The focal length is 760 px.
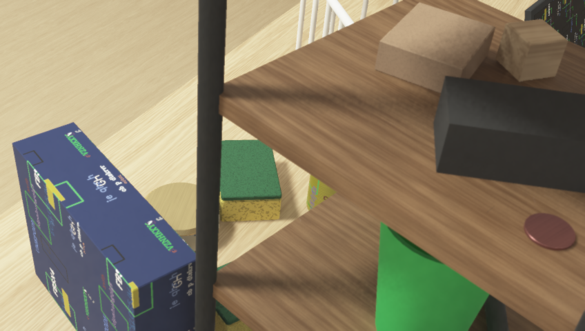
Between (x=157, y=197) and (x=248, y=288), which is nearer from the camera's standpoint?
(x=248, y=288)

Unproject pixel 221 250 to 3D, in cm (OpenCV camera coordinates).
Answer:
(-7.7, 9.2, 82.6)

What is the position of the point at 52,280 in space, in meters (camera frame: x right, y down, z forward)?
(-0.230, 0.110, 0.729)

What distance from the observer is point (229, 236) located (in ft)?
2.770

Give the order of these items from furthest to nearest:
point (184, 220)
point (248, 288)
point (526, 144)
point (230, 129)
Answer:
point (230, 129), point (184, 220), point (248, 288), point (526, 144)

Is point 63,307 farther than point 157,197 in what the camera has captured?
No

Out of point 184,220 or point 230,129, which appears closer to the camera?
point 184,220

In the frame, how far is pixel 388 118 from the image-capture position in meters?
0.444

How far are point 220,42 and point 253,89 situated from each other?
4.2 cm

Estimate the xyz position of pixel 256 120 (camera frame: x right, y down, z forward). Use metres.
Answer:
(-0.021, -0.026, 0.433)

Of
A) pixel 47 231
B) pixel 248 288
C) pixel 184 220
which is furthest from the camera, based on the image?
pixel 184 220

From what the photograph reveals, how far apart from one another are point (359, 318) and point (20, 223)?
0.454m

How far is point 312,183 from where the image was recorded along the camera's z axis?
33.55 inches

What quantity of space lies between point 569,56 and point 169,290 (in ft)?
1.101

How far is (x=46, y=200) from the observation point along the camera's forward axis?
0.648m

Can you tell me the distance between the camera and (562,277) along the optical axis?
355 mm

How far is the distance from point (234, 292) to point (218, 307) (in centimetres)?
17.8

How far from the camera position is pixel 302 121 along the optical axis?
43.5cm

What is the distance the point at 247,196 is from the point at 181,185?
2.96 inches

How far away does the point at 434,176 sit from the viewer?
40.6 centimetres

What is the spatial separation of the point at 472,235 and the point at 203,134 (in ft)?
0.580

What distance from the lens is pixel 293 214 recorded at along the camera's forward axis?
0.882 meters

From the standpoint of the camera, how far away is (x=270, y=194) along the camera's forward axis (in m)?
0.846
